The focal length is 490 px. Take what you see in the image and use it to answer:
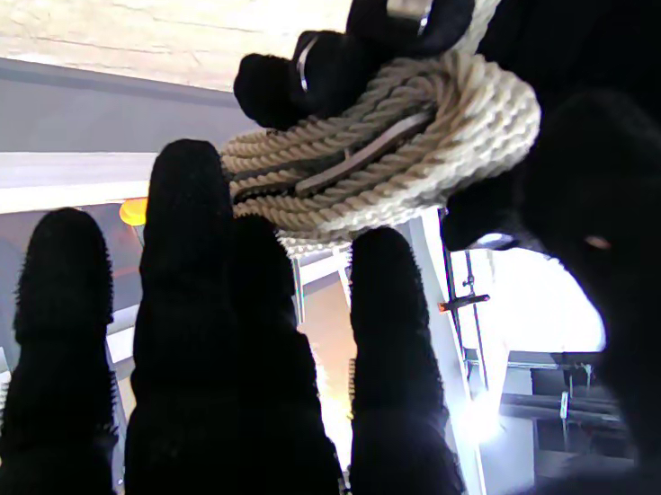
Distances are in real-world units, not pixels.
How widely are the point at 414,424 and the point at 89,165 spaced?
434mm

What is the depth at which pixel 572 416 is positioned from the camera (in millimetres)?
4722

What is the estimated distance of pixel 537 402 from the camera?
15.881 feet

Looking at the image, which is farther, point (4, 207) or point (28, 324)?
point (4, 207)

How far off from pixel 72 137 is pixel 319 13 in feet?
0.843

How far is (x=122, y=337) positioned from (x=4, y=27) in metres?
0.273

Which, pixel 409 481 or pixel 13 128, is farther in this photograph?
pixel 13 128

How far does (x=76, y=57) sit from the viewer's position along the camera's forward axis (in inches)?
16.49

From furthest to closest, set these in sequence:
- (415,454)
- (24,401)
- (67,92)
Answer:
(67,92) > (415,454) > (24,401)

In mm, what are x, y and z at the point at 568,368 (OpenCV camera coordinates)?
(2250, 1164, 5058)

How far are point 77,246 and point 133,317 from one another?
38.5cm

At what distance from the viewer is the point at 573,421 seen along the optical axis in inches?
184.90

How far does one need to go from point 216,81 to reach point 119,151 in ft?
0.571

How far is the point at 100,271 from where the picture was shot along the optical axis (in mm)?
100

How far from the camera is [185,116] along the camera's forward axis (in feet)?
1.935

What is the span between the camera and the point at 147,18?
369 millimetres

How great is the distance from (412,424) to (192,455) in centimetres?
5.8

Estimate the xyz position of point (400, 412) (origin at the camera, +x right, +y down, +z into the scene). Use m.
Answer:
(0.016, 0.039, 0.120)

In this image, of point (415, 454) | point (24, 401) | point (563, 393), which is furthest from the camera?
point (563, 393)

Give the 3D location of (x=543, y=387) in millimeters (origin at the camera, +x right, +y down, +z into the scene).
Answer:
(1979, 1325, 4953)

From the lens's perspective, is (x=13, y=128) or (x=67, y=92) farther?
(x=67, y=92)

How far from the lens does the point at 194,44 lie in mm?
451

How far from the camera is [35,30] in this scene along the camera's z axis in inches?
13.73
